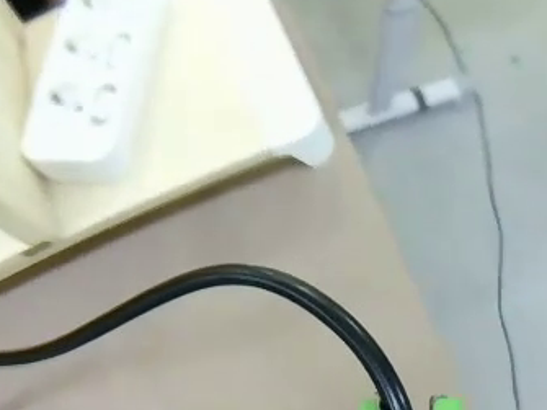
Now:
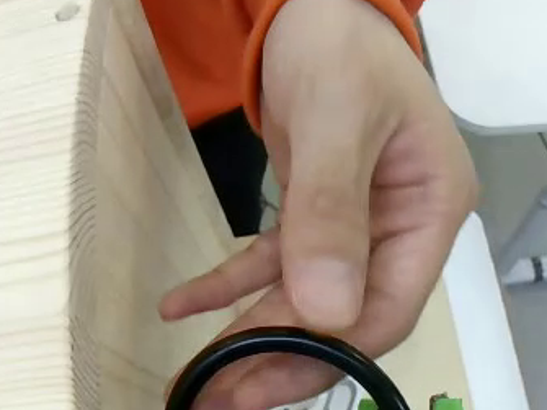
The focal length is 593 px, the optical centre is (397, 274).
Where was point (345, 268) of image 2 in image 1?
out of view
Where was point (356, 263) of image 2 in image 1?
out of view
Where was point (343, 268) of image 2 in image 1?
out of view
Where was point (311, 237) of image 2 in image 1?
out of view
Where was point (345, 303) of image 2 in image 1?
out of view
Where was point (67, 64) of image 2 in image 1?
out of view
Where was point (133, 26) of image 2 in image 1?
out of view
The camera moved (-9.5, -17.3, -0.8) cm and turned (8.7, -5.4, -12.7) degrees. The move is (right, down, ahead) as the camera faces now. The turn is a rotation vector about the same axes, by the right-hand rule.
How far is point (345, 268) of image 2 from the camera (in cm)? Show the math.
Same point in image 1: out of view, so can't triangulate
Estimated depth ≈ 13.1 cm
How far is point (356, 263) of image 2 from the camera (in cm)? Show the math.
Same point in image 1: out of view, so can't triangulate
Estimated depth ≈ 13.3 cm
